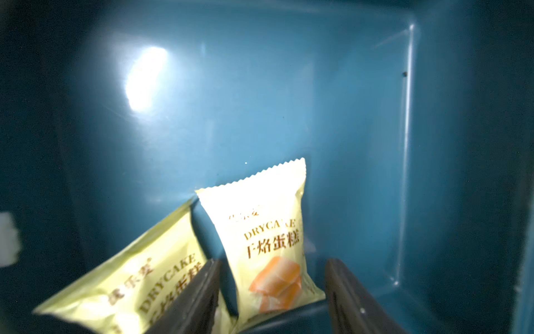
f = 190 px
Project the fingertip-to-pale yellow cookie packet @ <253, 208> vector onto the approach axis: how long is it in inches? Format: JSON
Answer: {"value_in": 0.5}
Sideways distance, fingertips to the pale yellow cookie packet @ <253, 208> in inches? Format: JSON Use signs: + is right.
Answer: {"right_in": -0.3}
